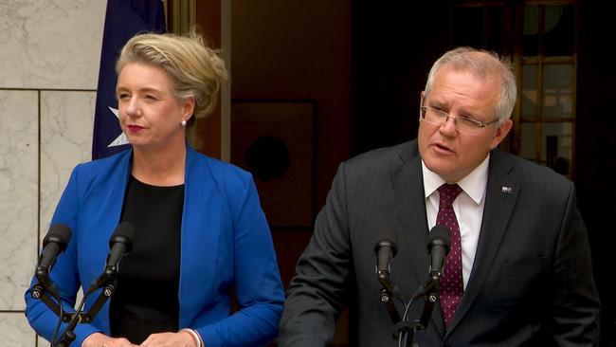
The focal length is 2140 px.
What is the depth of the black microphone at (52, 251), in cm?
525.4
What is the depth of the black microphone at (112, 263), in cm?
525.4
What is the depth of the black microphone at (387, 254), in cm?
506.2
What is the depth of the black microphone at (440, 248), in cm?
505.1
